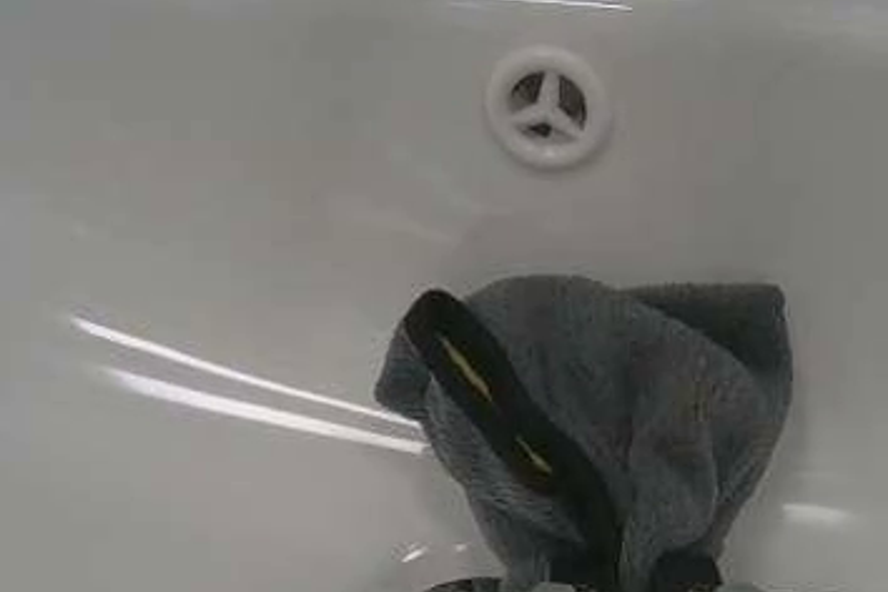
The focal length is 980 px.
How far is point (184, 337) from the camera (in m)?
0.26
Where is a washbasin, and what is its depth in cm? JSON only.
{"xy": [144, 146], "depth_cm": 24.7}
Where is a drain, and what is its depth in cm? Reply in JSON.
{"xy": [550, 116], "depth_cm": 22.3}
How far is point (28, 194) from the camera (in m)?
0.25
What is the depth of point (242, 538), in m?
0.25
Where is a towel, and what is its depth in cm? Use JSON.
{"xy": [605, 422], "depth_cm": 19.4}
